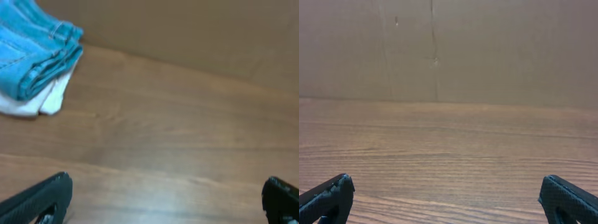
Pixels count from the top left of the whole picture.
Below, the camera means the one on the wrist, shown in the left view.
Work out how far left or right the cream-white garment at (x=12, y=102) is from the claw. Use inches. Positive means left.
11.7
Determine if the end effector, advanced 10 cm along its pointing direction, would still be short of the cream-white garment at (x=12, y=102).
Yes
